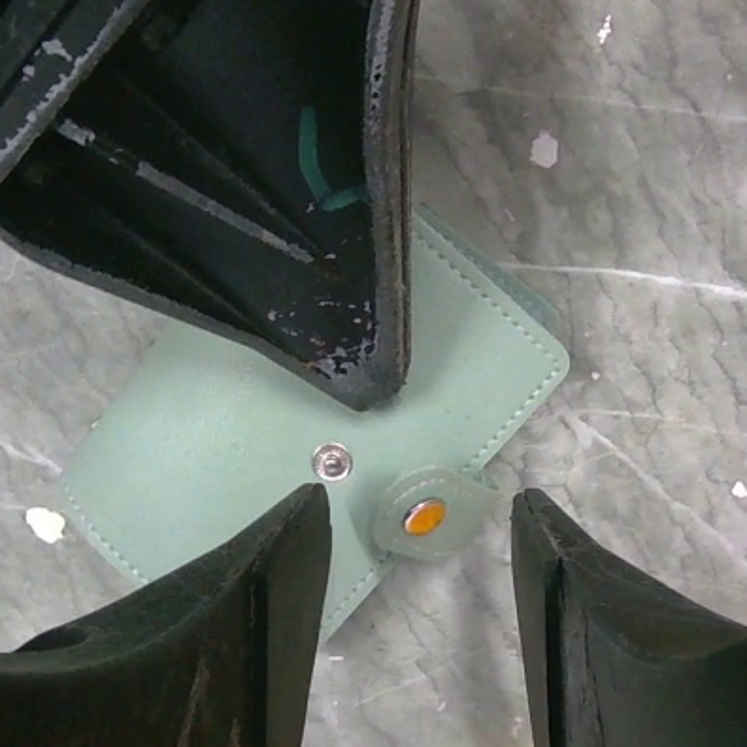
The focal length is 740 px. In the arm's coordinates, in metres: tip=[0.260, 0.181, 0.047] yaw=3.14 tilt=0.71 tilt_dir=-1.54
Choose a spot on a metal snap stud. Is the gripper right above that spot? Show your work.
Metal snap stud: pixel (331, 461)
Going straight down, the gripper lands at: (434, 480)
Offset right in the picture ≈ -0.023 m
Offset up in the picture ≈ 0.003 m
Picture right, in the arm's axes = (cos(yaw), sin(yaw)) = (cos(3.14), sin(3.14)) = (-1.000, 0.002)
Picture up, in the arm's axes = (-sin(yaw), cos(yaw)) = (-0.002, -1.000)
Move = offset right × picture right + offset up × picture up = -0.023 × (-1.000, 0.002) + 0.003 × (-0.002, -1.000) = (0.023, -0.003) m
Goal = tip + move = (0.260, 0.181) + (0.023, -0.003) = (0.283, 0.178) m
Length of the move = √(0.023² + (-0.003)²) = 0.023 m
Lined up (within 0.02 m)? 0.023 ≥ 0.02, so no
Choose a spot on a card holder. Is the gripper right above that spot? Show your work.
Card holder: pixel (208, 451)
Going straight down, the gripper lands at: (434, 480)
Offset right in the picture ≈ -0.050 m
Offset up in the picture ≈ 0.005 m
Picture right, in the arm's axes = (cos(yaw), sin(yaw)) = (cos(3.14), sin(3.14)) = (-1.000, 0.002)
Picture up, in the arm's axes = (-sin(yaw), cos(yaw)) = (-0.002, -1.000)
Move = offset right × picture right + offset up × picture up = -0.050 × (-1.000, 0.002) + 0.005 × (-0.002, -1.000) = (0.050, -0.005) m
Goal = tip + move = (0.260, 0.181) + (0.050, -0.005) = (0.310, 0.176) m
Length of the move = √(0.050² + (-0.005)²) = 0.050 m
Lined up (within 0.02 m)? 0.050 ≥ 0.02, so no
